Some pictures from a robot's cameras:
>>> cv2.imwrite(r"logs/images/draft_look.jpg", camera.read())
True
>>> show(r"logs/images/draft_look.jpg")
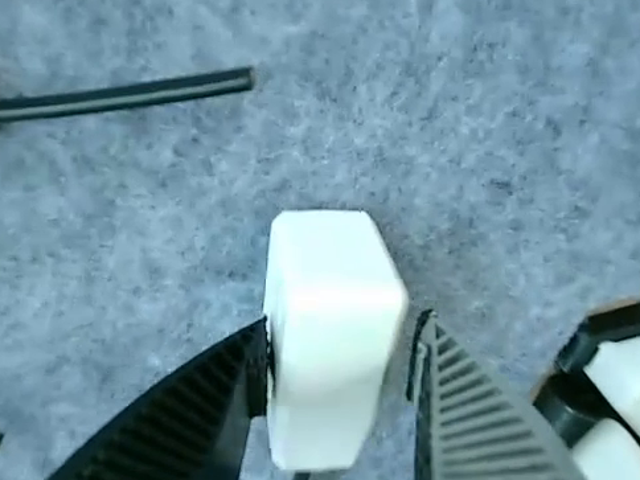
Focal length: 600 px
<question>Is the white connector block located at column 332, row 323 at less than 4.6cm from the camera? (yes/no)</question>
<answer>No</answer>
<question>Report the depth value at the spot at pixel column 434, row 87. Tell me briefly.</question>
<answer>Somewhere near 11.5cm.</answer>
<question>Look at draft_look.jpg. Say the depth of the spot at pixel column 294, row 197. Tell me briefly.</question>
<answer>It's about 12.1cm away.</answer>
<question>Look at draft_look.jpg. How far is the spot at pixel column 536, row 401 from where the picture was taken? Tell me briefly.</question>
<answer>It's about 15.7cm away.</answer>
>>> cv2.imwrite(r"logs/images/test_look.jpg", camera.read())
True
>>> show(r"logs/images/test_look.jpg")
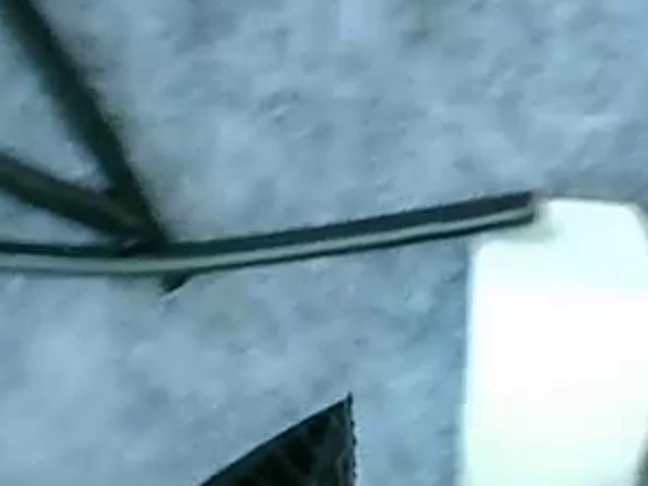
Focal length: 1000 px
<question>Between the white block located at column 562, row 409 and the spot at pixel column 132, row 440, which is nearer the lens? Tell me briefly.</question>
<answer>Closer: the white block located at column 562, row 409</answer>
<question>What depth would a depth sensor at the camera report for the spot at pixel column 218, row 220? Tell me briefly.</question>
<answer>13.1cm, roughly.</answer>
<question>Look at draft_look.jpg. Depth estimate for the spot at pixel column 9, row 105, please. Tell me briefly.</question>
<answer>It's 10.0cm away.</answer>
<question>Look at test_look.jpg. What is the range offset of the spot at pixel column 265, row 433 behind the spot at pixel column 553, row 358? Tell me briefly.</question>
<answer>My estimate is 3.7cm.</answer>
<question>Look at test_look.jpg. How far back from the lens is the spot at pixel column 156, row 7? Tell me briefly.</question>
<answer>The spot at pixel column 156, row 7 sits about 12.1cm away.</answer>
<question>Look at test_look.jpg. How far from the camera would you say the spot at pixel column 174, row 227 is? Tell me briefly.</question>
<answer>The depth is 13.2cm.</answer>
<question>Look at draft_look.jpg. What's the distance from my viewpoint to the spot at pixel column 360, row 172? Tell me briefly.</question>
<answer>It's 12.1cm away.</answer>
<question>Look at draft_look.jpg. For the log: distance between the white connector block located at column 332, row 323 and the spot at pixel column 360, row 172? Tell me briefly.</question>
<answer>Close to 3.4cm.</answer>
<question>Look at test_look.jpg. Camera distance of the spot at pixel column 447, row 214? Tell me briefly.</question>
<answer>I'd say 11.7cm.</answer>
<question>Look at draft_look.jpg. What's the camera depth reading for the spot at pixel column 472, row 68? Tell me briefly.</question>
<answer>That's 11.4cm.</answer>
